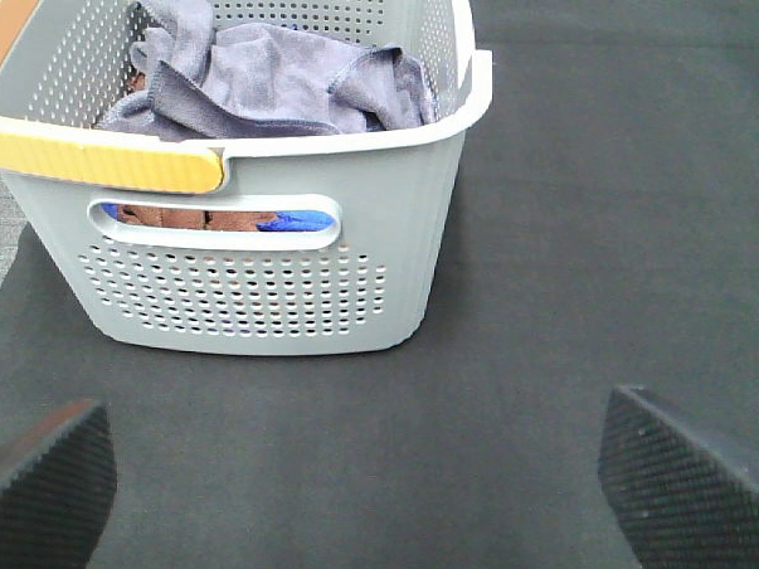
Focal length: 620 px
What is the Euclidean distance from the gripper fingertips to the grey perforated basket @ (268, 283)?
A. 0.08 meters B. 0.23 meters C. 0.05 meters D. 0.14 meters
B
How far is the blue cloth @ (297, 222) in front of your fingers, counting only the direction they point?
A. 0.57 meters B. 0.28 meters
B
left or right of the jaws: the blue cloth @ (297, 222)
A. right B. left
B
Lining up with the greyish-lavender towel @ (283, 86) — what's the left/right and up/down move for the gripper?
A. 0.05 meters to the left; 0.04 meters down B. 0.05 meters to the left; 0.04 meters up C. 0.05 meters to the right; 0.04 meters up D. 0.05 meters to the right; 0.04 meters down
B
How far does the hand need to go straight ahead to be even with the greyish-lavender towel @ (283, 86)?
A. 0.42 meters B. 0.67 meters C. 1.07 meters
A
